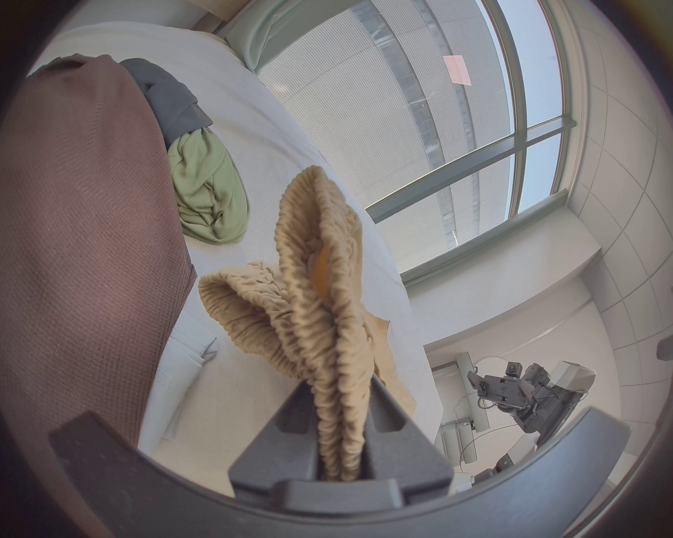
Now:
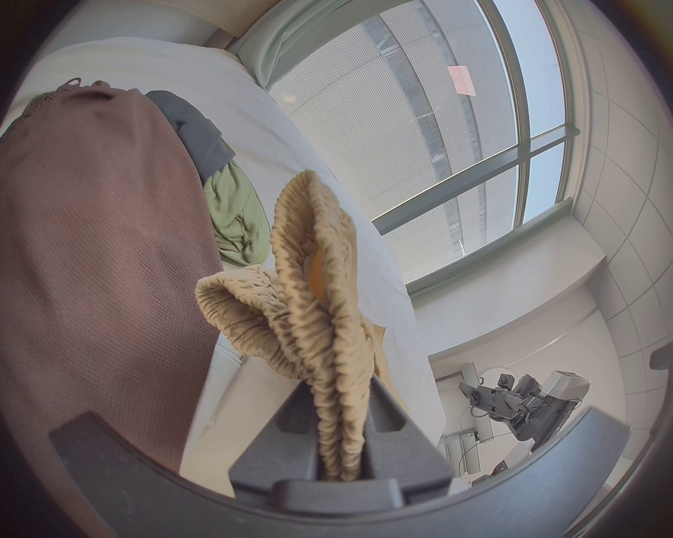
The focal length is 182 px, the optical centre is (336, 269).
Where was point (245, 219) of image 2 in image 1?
[215, 186]
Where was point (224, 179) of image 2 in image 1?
[193, 142]
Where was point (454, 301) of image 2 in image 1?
[448, 291]
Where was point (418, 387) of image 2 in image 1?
[416, 379]
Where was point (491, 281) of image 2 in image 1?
[485, 271]
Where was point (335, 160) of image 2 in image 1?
[326, 146]
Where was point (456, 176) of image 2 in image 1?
[450, 165]
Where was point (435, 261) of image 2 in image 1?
[429, 251]
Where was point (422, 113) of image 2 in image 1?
[416, 100]
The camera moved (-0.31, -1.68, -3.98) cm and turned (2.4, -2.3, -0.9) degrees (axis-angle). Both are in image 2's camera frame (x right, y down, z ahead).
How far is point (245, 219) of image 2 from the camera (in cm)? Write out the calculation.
In image 1: (215, 186)
Lens distortion: too large to triangulate
Estimated depth ≈ 19.6 cm
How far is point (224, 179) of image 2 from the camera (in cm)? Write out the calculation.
In image 1: (193, 142)
Lens distortion: too large to triangulate
Estimated depth ≈ 17.5 cm
